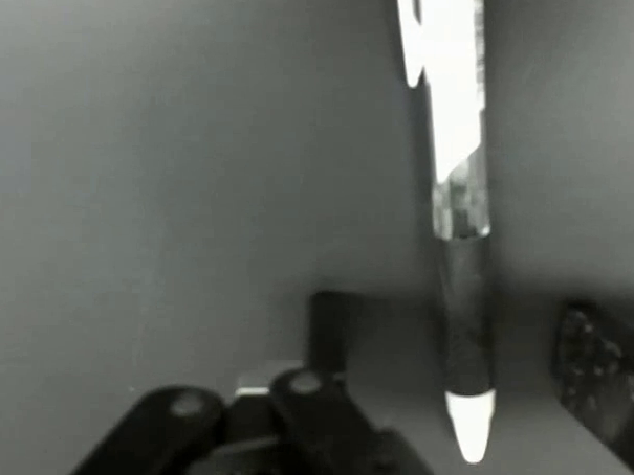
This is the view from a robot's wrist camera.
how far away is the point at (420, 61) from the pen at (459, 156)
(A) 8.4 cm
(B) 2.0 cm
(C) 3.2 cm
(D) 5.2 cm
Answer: (B)
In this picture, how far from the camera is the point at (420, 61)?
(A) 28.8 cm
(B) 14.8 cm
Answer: (B)
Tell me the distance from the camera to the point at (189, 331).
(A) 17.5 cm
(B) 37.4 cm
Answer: (A)
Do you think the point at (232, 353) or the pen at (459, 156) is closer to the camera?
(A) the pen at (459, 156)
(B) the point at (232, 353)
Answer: (A)
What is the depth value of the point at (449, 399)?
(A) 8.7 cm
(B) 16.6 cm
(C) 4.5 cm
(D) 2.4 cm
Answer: (B)
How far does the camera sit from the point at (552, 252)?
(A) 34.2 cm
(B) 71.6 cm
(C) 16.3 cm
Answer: (C)
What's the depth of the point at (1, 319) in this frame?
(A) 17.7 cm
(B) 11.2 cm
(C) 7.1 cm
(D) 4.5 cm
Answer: (A)
